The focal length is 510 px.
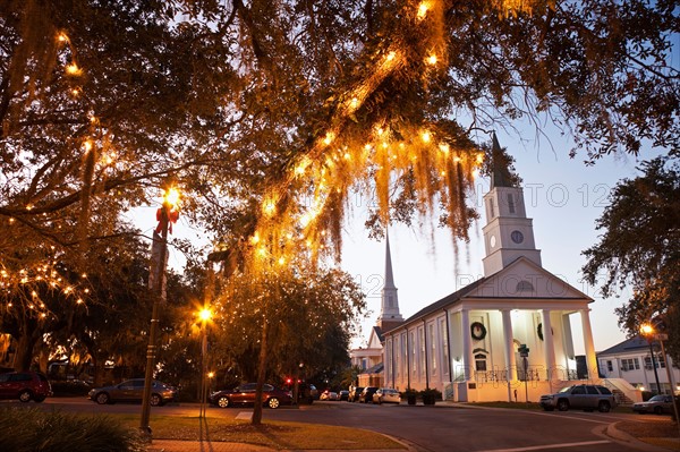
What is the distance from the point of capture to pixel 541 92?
551 cm

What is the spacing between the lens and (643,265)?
1226 centimetres

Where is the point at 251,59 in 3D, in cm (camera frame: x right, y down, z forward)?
(-102, -190, 581)

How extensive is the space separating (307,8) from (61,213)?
20.1ft

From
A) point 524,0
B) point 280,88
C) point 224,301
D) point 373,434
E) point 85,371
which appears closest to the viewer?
point 524,0

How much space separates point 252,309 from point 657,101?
12.0 meters

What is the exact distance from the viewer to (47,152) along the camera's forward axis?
986 centimetres

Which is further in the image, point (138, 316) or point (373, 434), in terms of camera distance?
point (138, 316)

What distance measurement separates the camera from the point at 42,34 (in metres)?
4.27

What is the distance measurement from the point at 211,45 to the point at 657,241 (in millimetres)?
10630

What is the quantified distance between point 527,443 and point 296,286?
7.70m

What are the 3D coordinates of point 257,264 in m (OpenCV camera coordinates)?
(-0.98, 0.46, 6.06)

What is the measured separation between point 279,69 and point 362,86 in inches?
106

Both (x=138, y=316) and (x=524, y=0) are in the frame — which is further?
(x=138, y=316)

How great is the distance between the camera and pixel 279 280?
1378cm

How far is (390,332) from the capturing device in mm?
69438

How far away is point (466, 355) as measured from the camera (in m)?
43.9

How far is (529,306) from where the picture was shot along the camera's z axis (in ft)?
152

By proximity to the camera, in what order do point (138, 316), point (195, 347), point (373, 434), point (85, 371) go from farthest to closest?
point (85, 371) > point (195, 347) > point (138, 316) > point (373, 434)

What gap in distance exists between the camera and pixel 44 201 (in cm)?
1033

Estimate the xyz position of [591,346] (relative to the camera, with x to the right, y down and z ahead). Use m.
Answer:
(22.65, 10.84, 45.88)

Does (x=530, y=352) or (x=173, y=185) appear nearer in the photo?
(x=173, y=185)

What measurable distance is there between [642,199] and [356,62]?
981 centimetres
